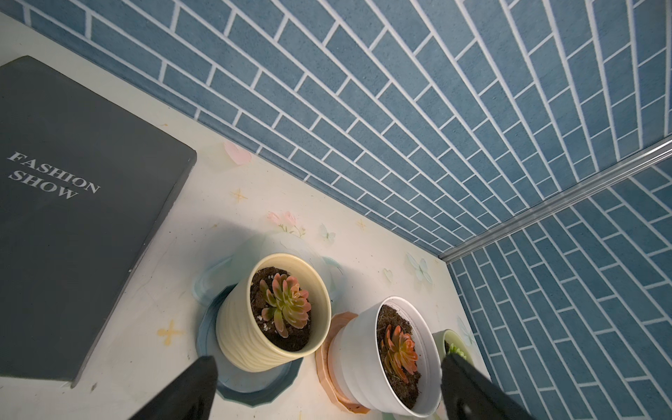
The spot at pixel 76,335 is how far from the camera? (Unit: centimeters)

18.9 cm from the camera.

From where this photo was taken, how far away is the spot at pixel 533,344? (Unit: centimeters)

66.8 cm from the camera.

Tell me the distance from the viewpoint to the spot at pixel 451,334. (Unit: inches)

17.5 in from the camera.

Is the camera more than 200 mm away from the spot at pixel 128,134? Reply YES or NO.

YES.

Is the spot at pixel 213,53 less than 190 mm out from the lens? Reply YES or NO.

NO.

